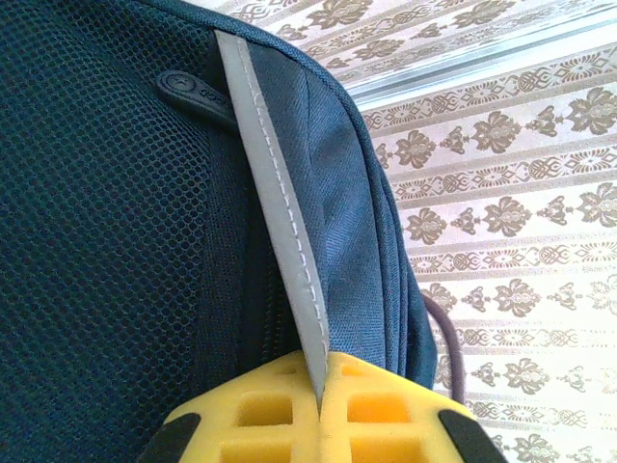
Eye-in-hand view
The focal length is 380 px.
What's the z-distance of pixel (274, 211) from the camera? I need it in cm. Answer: Around 8.3 cm.
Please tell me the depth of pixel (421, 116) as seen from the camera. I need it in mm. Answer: That's 666 mm.
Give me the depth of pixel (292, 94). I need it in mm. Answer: Its depth is about 103 mm.
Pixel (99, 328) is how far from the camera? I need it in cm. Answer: It's about 7.9 cm away.
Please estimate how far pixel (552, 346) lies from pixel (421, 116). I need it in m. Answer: My estimate is 0.453 m.
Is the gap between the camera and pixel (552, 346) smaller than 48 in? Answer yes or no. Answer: Yes.
